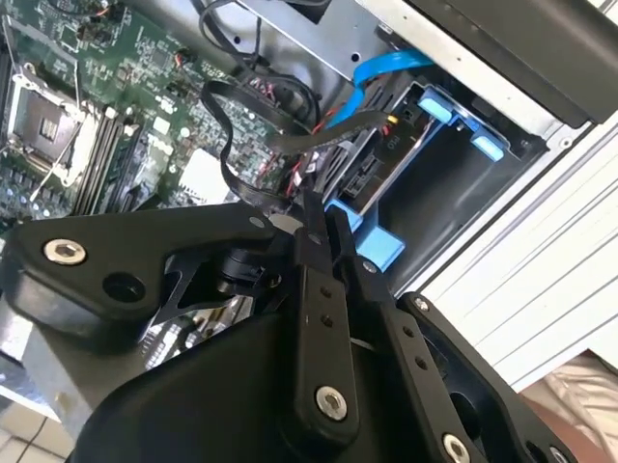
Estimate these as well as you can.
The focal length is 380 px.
[request] Estimate the distance between the camera and the surface at 480,245. Answer in a sentence.
[reply] It's about 0.377 m away.
[request] Not the pixel distance, the real one: how far is the surface at 289,70 from the surface at 159,108? Answer in a sentence.
[reply] I get 0.124 m.
[request] distance from camera to the surface at 159,108? Answer in a sentence.
[reply] I'd estimate 0.348 m.
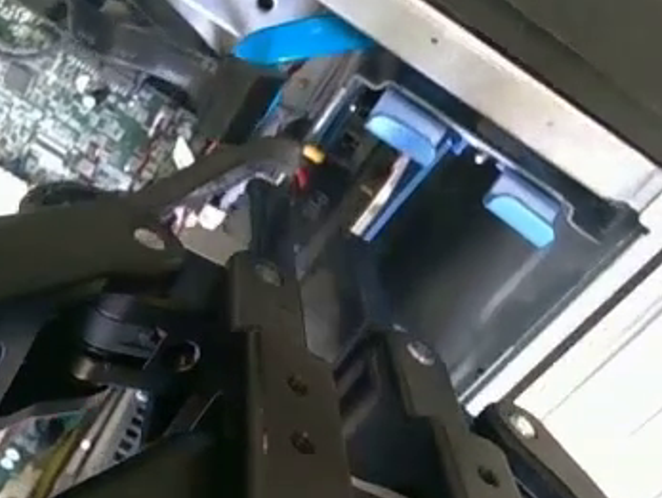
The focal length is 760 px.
[request] Estimate the distance between the camera and the surface at 163,170. Answer in a sentence.
[reply] It's about 0.331 m away.
[request] Not the pixel distance, the real one: how far is the surface at 640,378 from the surface at 12,90? Answer in a sentence.
[reply] I get 0.315 m.
[request] distance from camera to the surface at 567,392? Answer in a sentence.
[reply] I'd estimate 0.374 m.
